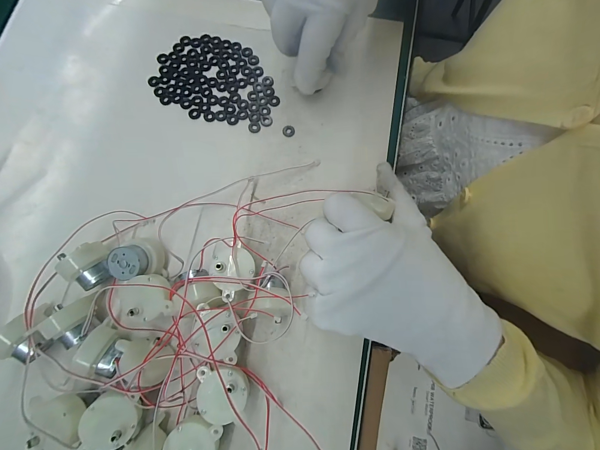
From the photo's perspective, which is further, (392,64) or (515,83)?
(392,64)

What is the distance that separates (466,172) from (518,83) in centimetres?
7.0

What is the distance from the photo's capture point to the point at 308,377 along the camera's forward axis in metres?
0.204

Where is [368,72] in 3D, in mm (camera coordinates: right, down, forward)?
(64, -143, 256)

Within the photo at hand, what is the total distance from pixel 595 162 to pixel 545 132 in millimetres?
38

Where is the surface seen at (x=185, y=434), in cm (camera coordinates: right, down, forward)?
(-7.1, 13.1, 17.2)

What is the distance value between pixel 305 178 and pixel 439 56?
1.040m

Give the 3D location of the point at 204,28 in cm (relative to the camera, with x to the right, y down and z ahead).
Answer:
(-9.3, -19.2, 26.8)

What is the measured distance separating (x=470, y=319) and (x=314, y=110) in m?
0.204

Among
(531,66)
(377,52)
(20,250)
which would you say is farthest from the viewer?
(377,52)

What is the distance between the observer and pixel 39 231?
222 mm

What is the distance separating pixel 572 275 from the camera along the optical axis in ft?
0.541

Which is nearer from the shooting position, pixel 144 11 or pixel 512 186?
pixel 512 186

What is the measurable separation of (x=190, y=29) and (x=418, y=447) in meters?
0.517

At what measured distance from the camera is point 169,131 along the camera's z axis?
0.245 metres

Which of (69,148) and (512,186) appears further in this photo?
(69,148)

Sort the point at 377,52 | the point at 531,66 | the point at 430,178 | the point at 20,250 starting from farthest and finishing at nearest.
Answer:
1. the point at 430,178
2. the point at 377,52
3. the point at 20,250
4. the point at 531,66

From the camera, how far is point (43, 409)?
0.174m

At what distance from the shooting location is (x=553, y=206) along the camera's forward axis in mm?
164

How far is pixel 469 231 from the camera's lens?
0.748ft

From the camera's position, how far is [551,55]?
164 mm

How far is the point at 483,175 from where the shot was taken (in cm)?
21.1

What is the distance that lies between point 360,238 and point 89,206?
0.221 m
